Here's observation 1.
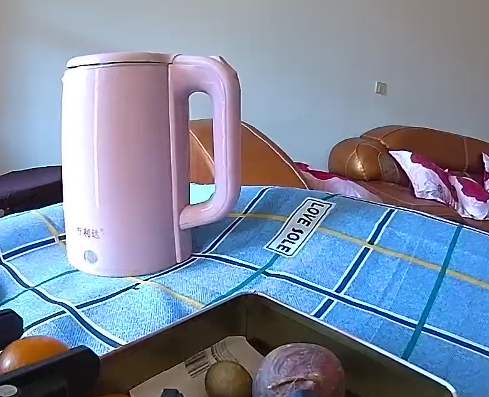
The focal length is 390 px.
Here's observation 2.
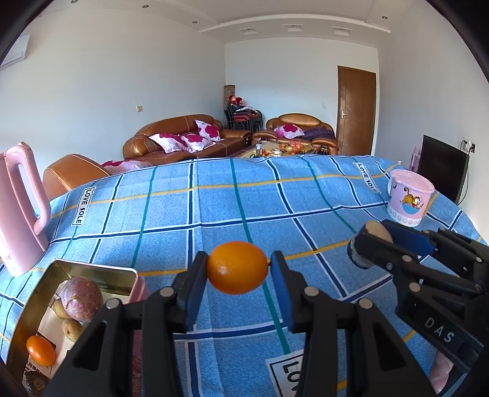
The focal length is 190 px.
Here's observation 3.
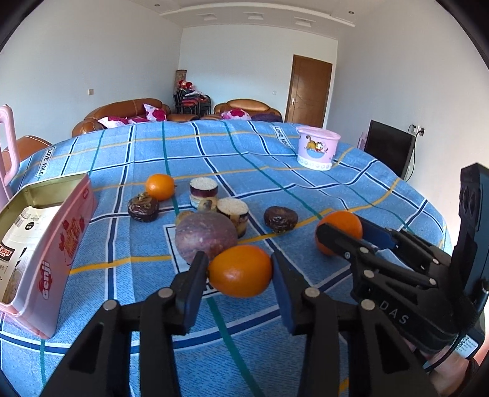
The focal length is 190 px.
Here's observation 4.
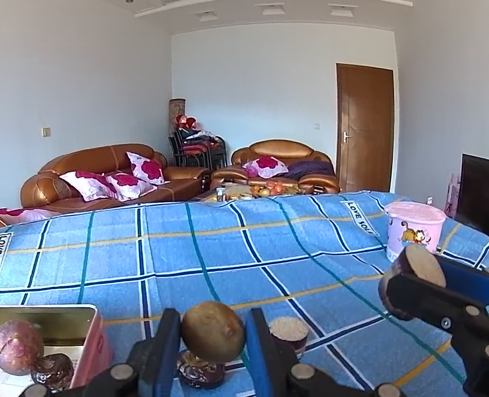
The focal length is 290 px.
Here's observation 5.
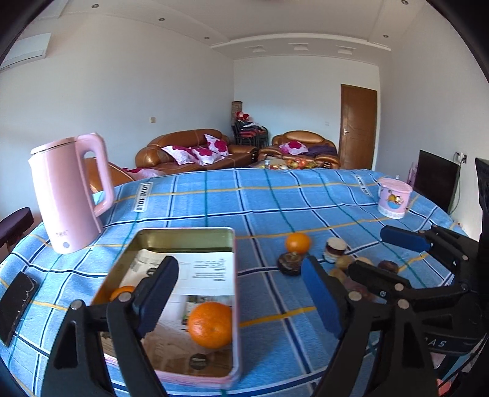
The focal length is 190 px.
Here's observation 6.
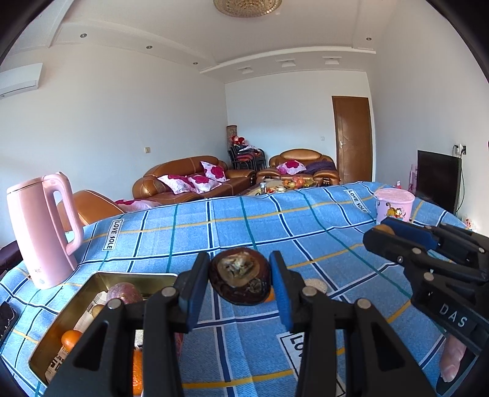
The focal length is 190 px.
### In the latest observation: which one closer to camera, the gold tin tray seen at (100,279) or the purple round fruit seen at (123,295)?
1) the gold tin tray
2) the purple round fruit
2

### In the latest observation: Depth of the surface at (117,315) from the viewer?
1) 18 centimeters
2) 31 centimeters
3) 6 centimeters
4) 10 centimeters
3

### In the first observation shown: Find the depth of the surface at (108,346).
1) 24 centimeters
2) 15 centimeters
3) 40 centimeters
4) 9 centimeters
1

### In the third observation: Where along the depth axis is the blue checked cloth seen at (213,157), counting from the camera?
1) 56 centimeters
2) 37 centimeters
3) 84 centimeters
2

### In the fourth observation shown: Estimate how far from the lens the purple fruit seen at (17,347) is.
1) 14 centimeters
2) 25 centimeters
1

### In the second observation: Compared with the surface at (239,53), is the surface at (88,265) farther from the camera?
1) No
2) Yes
1

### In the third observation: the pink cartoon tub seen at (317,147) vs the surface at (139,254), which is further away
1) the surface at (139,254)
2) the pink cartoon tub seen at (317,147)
2

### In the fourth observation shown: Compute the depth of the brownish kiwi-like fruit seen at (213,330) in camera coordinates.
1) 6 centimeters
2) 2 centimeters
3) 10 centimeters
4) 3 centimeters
3

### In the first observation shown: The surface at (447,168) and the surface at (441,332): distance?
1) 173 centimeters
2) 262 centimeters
2

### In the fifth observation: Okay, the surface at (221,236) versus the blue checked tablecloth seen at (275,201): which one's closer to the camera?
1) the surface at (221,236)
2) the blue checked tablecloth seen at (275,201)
1

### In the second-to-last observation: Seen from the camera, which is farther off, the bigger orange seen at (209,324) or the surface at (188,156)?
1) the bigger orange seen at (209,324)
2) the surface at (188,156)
2

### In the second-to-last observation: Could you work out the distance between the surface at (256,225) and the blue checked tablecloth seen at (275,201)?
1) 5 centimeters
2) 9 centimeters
2

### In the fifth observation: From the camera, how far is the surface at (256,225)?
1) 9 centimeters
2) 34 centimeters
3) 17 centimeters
2

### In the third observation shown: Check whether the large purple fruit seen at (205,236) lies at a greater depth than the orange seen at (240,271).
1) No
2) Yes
2

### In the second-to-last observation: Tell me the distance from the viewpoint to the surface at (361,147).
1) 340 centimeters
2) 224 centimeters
1

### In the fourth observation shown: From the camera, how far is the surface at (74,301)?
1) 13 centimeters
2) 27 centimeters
2

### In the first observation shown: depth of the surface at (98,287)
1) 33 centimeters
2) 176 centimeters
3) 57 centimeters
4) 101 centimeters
1

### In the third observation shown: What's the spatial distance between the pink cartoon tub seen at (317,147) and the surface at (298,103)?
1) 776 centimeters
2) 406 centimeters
2

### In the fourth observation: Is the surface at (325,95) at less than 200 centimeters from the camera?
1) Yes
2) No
2

